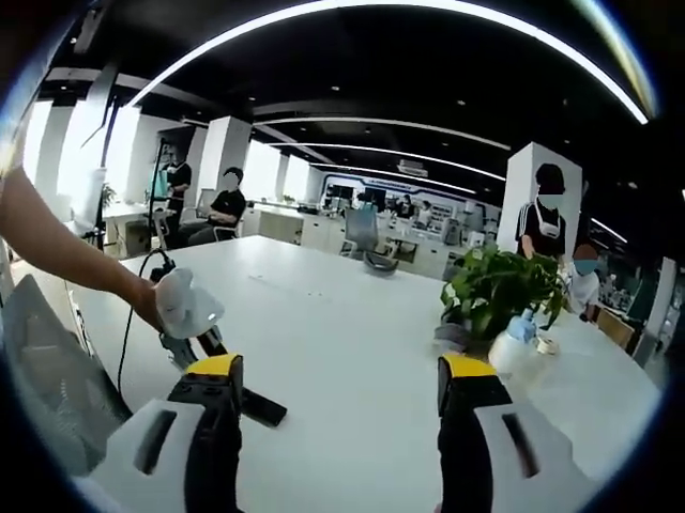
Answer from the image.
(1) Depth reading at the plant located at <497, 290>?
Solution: Roughly 0.4 m
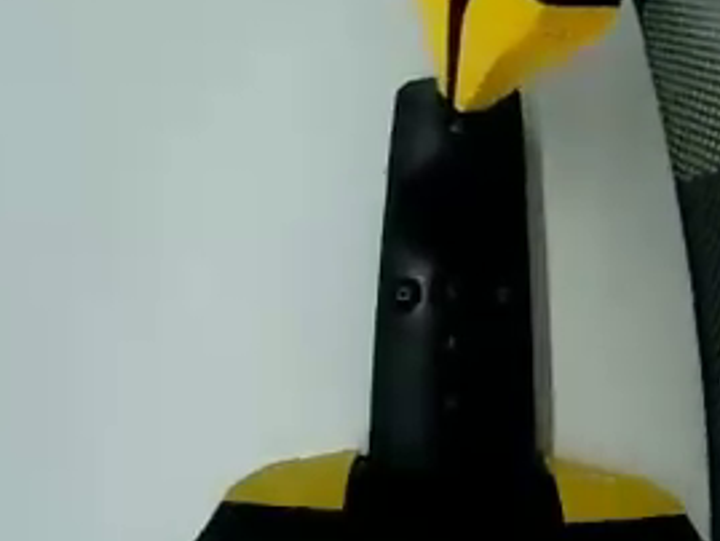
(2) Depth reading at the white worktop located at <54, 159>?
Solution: Roughly 0.2 m
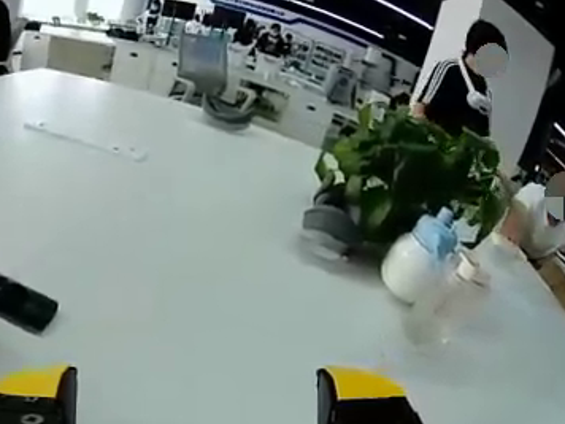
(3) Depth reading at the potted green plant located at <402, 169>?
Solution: Roughly 0.5 m
